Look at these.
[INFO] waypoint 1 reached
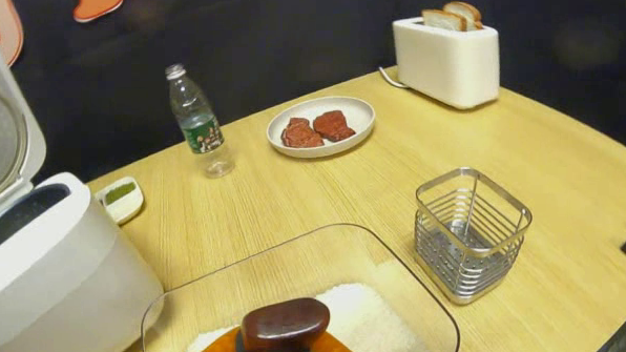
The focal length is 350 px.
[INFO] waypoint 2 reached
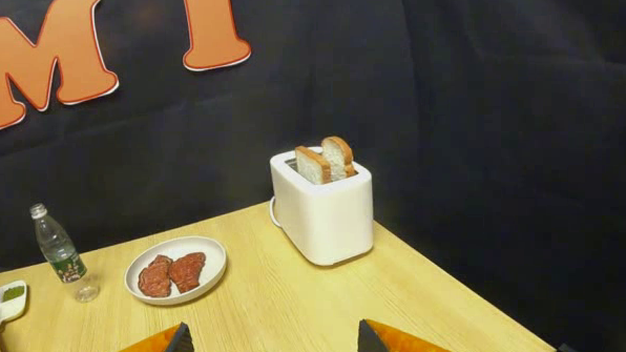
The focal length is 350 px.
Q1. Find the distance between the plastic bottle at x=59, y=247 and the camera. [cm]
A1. Seen from the camera, the plastic bottle at x=59, y=247 lies at a depth of 44 centimeters.

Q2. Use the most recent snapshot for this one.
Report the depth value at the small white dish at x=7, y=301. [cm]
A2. The depth of the small white dish at x=7, y=301 is 44 centimeters.

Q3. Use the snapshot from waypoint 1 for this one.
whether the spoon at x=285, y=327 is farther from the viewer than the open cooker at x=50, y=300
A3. no

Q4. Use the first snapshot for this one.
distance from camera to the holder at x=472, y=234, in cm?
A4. Measured from the camera, the holder at x=472, y=234 is 31 centimeters away.

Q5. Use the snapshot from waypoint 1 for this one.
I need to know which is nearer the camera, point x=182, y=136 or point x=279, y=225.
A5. Between point x=182, y=136 and point x=279, y=225, the one more in the foreground is point x=279, y=225.

